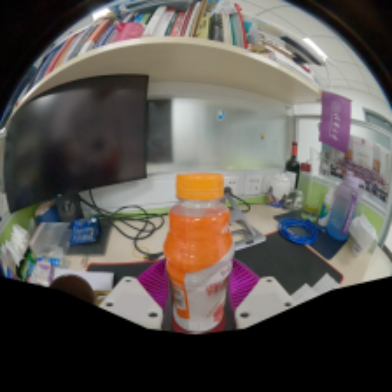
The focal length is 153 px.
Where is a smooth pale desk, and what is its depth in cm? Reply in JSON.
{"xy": [124, 249], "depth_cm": 35.5}
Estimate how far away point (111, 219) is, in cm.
45.9
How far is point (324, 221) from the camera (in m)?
0.413
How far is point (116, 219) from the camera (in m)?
0.472
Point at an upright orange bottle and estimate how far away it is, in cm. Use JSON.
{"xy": [198, 254], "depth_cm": 9.1}
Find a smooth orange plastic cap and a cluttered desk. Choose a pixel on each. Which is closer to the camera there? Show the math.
Smooth orange plastic cap: at (200, 184), depth ~ 9.0 cm
Cluttered desk: at (280, 263), depth ~ 30.1 cm
Comparison: 9.0 < 30.1
Answer: smooth orange plastic cap
